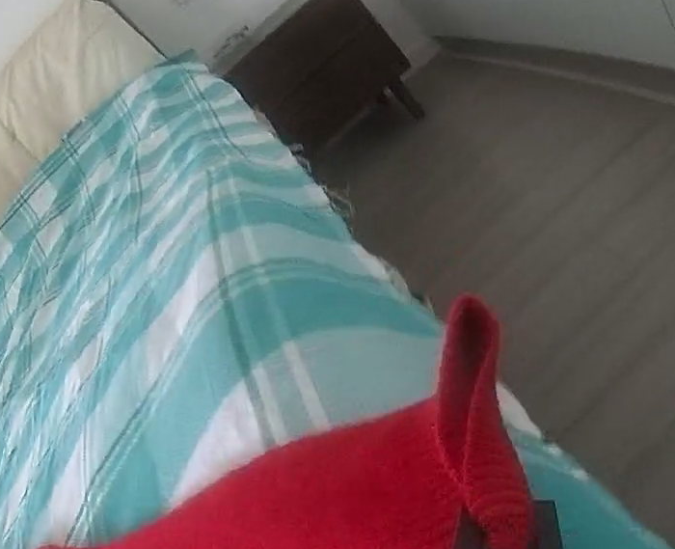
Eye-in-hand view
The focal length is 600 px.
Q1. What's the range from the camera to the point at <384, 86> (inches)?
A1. Maybe 61.2 inches.

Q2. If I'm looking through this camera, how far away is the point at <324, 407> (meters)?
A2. The camera is 0.231 meters from the point at <324, 407>.

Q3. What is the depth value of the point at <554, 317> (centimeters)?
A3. 88.5 centimeters, roughly.

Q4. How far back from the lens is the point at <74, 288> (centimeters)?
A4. Estimated at 97.4 centimeters.

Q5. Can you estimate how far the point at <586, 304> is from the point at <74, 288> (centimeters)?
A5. They're about 85.6 centimeters apart.

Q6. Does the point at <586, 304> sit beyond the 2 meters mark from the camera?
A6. no

